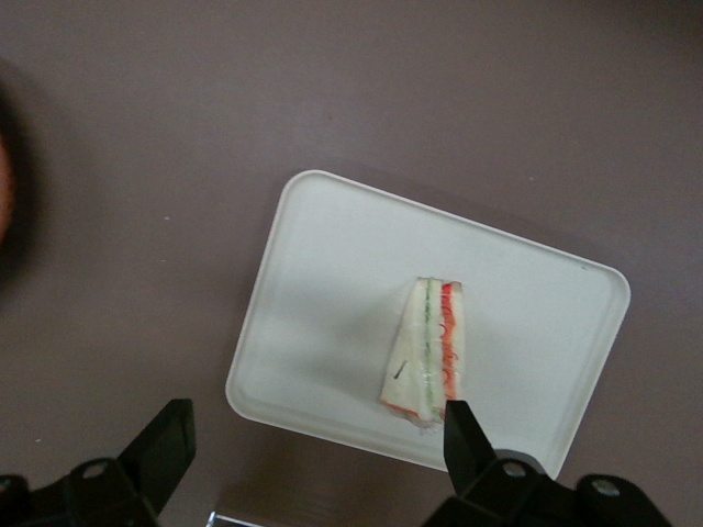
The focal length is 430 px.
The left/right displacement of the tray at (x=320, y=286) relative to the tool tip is 2.1 cm to the left.
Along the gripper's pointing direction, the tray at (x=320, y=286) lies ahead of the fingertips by 27.5 cm.
